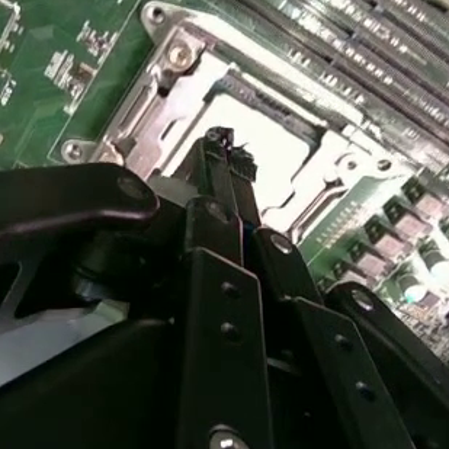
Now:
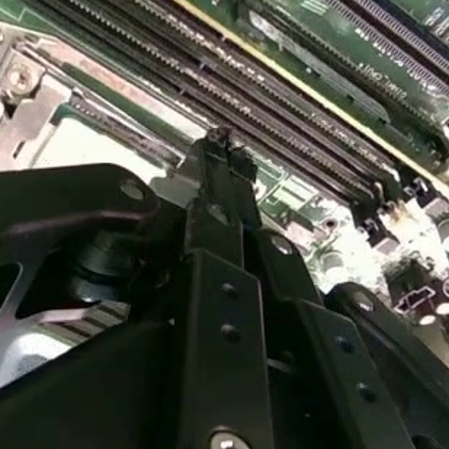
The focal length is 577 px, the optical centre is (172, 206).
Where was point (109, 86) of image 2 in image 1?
[260, 61]
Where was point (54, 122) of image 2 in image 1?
[206, 100]
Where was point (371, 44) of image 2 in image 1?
out of view
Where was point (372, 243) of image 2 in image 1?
out of view
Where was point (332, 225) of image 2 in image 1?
out of view
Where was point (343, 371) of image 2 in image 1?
on the gripper
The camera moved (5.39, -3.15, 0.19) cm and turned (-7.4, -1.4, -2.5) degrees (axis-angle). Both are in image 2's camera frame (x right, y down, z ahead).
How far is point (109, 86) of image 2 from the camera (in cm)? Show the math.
Match in image 1: (260, 61)
Lens distortion: small
Without the rotation = (260, 61) rotated by (7.4, 1.4, 2.5) degrees = (287, -18)
Disparity in x = 287 - 109 = 178 px
Pixels from centre = 287 - 172 = 115 px
Depth = (focal length × move right - pixels from centre × move ahead) / disparity = (577 × 5.39 - 115 × 0.19) / 178 = (3110.03 - 21.85) / 178 = 3088.18 / 178 = 17.3 cm
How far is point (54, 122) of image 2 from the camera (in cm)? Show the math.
Match in image 1: (206, 100)
Lens distortion: small
Without the rotation = (206, 100) rotated by (7.4, 1.4, 2.5) degrees = (228, 22)
Disparity in x = 228 - 54 = 174 px
Pixels from centre = 228 - 172 = 56 px
Depth = (focal length × move right - pixels from centre × move ahead) / disparity = (577 × 5.39 - 56 × 0.19) / 174 = (3110.03 - 10.64) / 174 = 3099.39 / 174 = 17.8 cm
